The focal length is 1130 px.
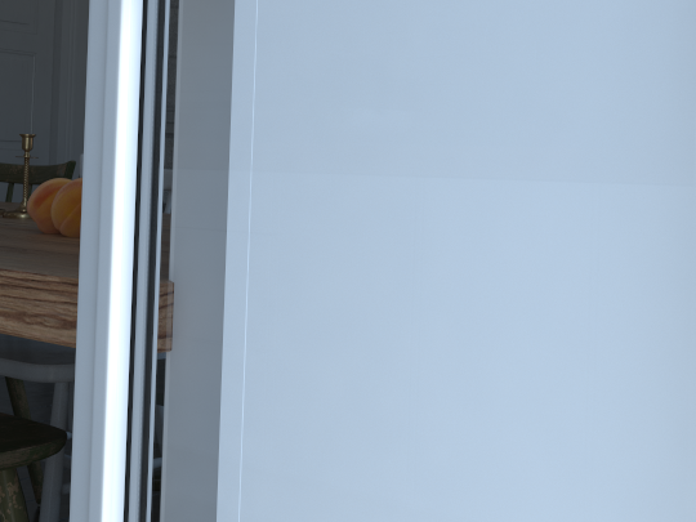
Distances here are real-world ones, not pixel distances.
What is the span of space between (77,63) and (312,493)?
983 centimetres

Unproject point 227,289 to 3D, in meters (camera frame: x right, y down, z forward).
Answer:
(-1.66, 0.38, 15.82)

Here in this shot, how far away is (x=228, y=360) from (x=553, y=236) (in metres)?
5.05

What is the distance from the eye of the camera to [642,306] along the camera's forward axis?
54.5 ft

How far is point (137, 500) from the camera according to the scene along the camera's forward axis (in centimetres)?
762

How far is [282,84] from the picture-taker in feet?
52.5

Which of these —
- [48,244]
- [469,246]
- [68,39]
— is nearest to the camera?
[48,244]

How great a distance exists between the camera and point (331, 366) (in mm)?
16229

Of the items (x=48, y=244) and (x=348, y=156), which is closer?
(x=48, y=244)

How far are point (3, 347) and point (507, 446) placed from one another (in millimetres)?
14596

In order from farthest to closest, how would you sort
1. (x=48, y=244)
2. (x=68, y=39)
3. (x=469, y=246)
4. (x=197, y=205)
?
(x=469, y=246)
(x=197, y=205)
(x=68, y=39)
(x=48, y=244)

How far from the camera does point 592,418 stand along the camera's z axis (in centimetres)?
1650

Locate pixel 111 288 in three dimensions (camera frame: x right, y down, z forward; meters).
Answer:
(-0.16, 0.02, 0.80)

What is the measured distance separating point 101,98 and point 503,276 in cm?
1609

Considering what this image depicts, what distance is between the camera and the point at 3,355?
2.26 meters

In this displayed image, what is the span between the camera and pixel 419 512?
16.1 m

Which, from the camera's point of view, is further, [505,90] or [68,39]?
[505,90]

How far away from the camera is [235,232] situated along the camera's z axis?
1589cm

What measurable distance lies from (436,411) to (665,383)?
3.33m

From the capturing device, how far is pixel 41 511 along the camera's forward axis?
2188mm

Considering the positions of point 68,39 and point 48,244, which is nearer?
point 48,244

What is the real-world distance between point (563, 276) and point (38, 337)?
1602cm

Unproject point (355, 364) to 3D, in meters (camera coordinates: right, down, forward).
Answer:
(0.10, 1.44, 16.31)
